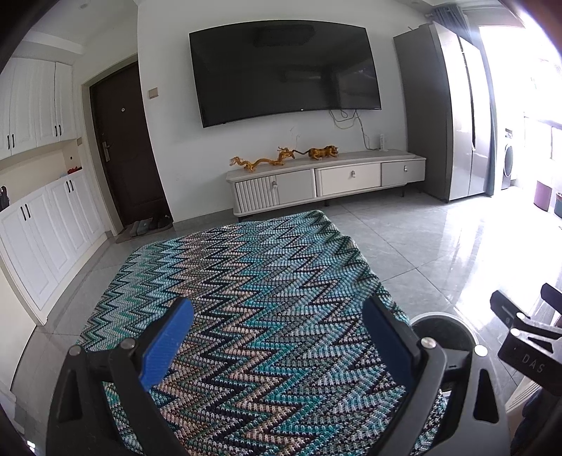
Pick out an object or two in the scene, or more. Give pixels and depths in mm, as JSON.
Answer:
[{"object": "trash bin", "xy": [444, 321], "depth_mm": 421}]

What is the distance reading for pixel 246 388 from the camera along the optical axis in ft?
0.659

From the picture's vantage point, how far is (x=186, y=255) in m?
0.484

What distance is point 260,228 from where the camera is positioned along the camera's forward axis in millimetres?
545

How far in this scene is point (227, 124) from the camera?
1.500 m

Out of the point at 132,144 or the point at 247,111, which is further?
the point at 132,144

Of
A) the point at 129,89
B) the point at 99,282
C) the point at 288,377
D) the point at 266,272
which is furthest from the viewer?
the point at 129,89

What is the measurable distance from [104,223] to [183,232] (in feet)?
4.330

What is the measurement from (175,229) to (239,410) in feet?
6.250

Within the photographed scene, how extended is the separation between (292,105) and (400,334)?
1.791 metres

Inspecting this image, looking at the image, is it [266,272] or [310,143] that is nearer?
[266,272]

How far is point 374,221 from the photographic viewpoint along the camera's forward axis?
147.4 cm

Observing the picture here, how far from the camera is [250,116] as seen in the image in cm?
147.6

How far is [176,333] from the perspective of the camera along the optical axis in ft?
0.277

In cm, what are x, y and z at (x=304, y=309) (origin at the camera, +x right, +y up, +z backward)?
(3.8, -10.6, -30.0)

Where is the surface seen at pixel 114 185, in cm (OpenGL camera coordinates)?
(-201.0, 62.0, -203.6)

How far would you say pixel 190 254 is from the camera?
485mm

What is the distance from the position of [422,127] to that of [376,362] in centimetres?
222.4
